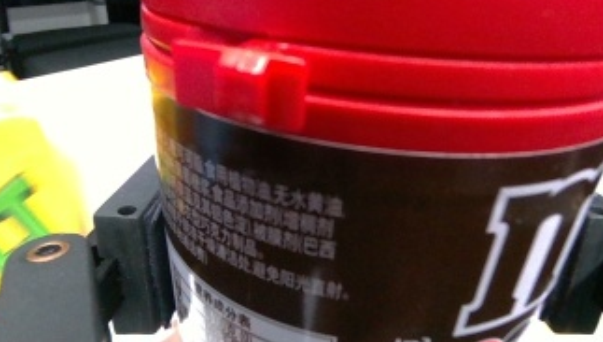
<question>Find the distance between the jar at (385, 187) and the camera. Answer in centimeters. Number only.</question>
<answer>4.4</answer>
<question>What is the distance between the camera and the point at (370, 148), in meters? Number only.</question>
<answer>0.042</answer>
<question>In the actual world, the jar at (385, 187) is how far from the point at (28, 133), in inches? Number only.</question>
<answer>5.7</answer>
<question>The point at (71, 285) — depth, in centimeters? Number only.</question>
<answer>6.2</answer>
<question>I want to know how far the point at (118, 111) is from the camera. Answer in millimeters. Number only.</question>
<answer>371</answer>
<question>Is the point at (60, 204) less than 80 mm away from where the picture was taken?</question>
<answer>no</answer>
